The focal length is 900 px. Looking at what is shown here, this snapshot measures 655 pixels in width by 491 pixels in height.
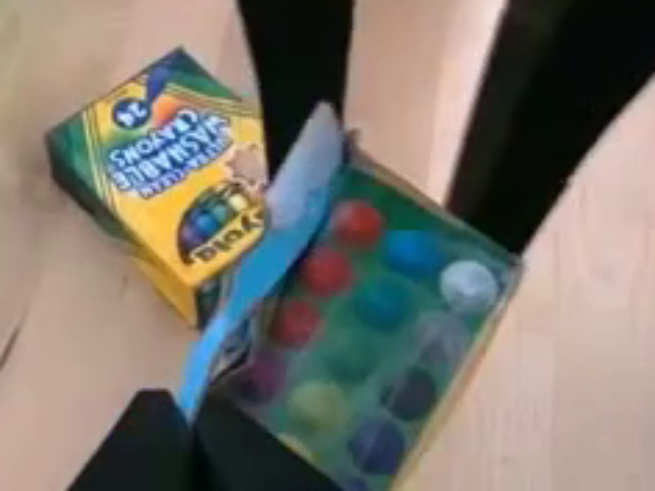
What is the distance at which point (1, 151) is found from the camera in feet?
1.232

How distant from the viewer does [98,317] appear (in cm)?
33.2

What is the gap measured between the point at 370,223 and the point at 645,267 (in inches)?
10.24

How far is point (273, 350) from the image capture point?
4.25 inches

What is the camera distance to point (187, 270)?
0.315m

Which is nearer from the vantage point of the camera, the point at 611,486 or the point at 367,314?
the point at 367,314

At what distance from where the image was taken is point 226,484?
0.080 m

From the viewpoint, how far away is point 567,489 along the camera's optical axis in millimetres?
304

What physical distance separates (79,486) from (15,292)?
0.280 m

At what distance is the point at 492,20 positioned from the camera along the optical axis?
16.43 inches

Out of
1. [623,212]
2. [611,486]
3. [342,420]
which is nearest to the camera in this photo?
[342,420]

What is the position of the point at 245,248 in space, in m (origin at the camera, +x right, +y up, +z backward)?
(-0.030, -0.001, -0.323)

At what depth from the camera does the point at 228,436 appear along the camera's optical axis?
3.51 inches

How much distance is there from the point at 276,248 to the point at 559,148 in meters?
0.041

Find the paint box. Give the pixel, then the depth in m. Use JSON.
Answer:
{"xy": [345, 328], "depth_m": 0.109}

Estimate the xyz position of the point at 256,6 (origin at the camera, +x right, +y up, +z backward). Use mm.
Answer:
(-10, 33, -128)

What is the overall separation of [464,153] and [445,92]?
0.264 metres

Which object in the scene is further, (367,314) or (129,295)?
(129,295)
